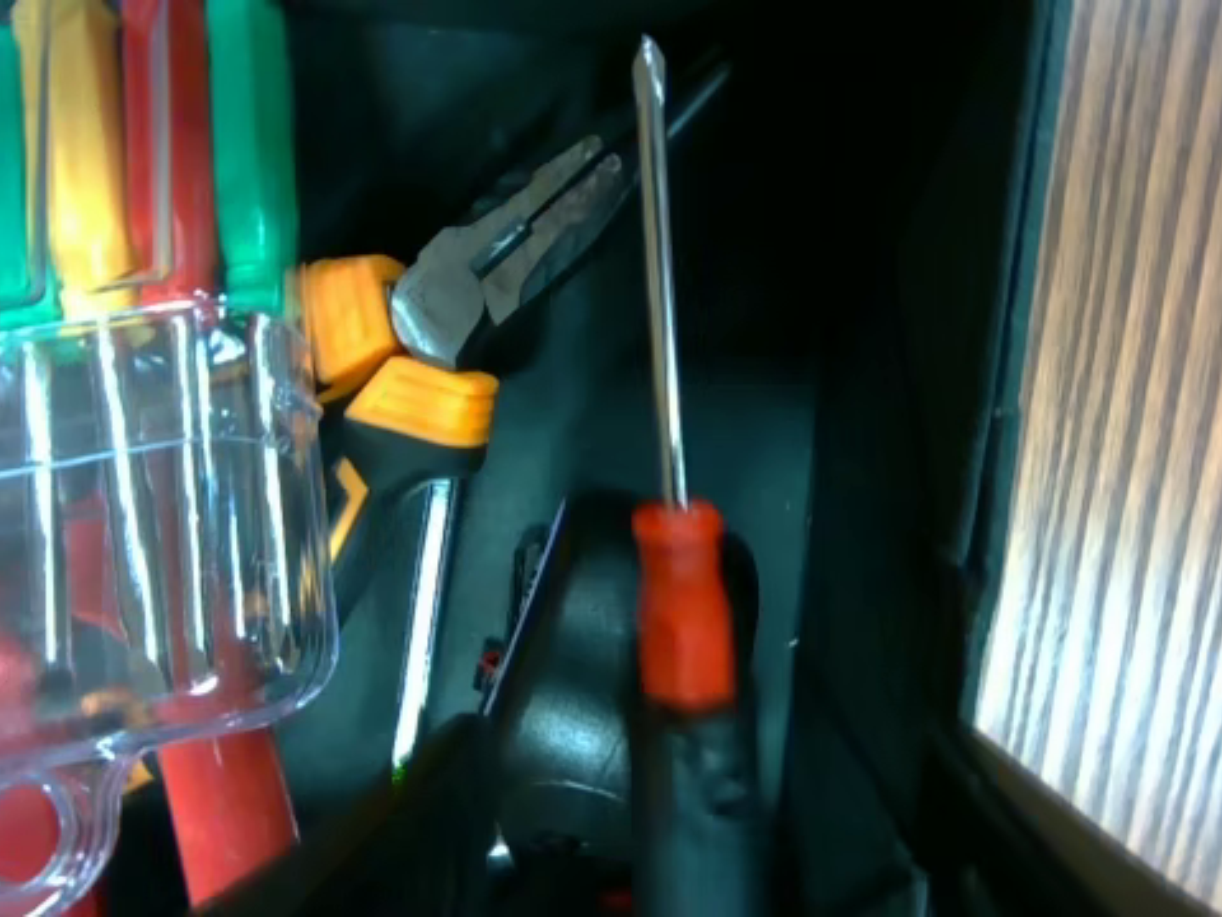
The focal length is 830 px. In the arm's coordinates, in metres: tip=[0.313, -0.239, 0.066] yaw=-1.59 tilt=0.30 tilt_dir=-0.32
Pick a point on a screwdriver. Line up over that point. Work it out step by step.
Screwdriver: at (721, 869)
Going straight down, the gripper lands at: (698, 710)
Offset right in the image: about 0.002 m
Offset up in the image: about -0.017 m
Image right, in the arm's axes = (cos(yaw), sin(yaw)) = (cos(-1.59), sin(-1.59)) = (-0.019, -1.000)
Image up, in the arm's axes = (-sin(yaw), cos(yaw)) = (1.000, -0.019)
Move = offset right * image right + offset up * image up = 0.002 * (-0.019, -1.000) + (-0.017) * (1.000, -0.019) = (-0.017, -0.002) m
Goal = tip + move = (0.313, -0.239) + (-0.017, -0.002) = (0.296, -0.241) m
Length of the move = sqrt((-0.017)^2 + (-0.002)^2) = 0.017 m
Lined up already (within 0.02 m)? 0.017 < 0.02, so yes
